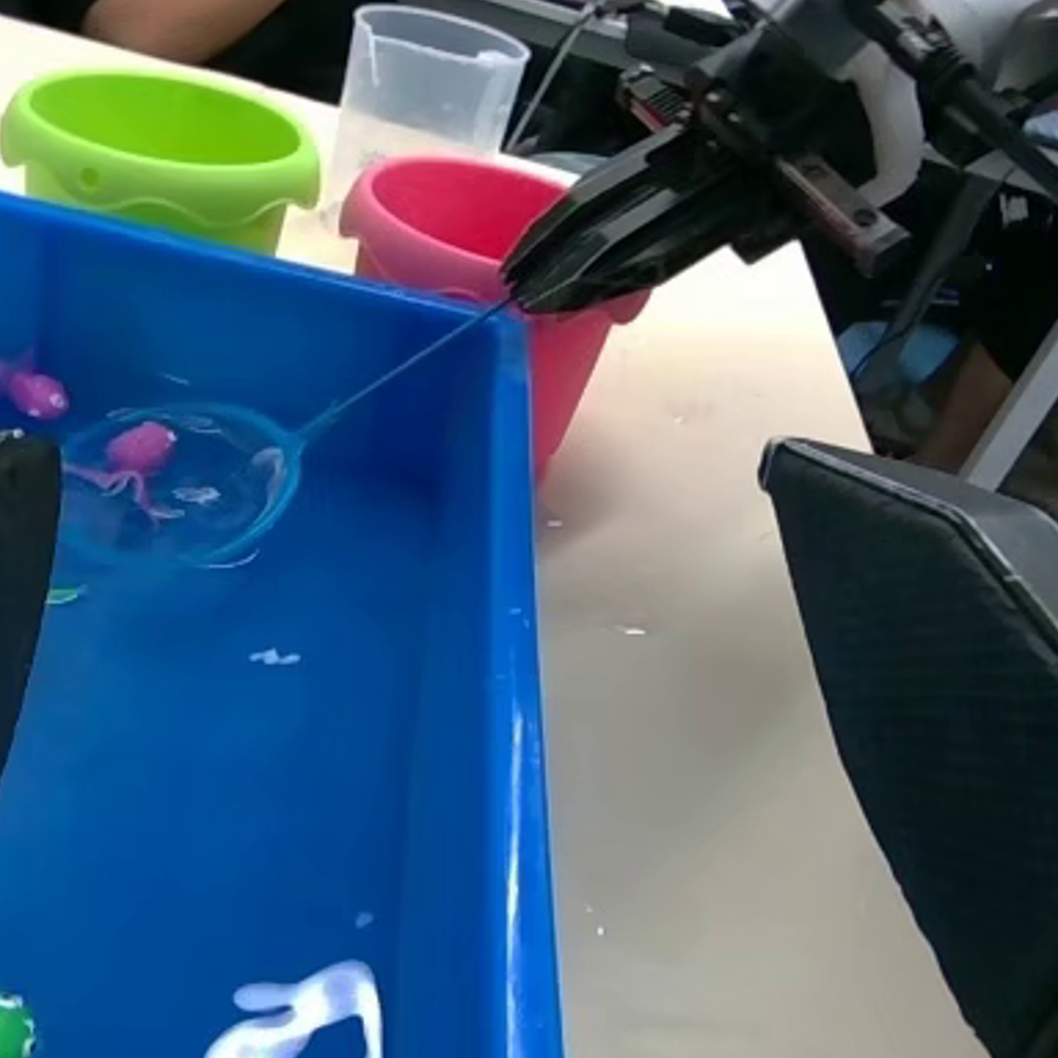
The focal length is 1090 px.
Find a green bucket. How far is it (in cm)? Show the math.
Location: (89, 155)
Edges: (5, 111), (318, 188)
Span in pixels = √((318 - 5)² + (188 - 111)²) = 322 px
True span ≈ 11.4 cm
Depth = focal length × true span / span in pixels = 1090 × 11.4 / 322 = 38.6 cm
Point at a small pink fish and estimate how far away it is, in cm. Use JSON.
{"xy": [39, 398], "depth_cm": 34.7}
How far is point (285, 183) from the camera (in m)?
0.393
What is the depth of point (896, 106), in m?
0.284
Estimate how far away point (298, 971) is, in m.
0.215
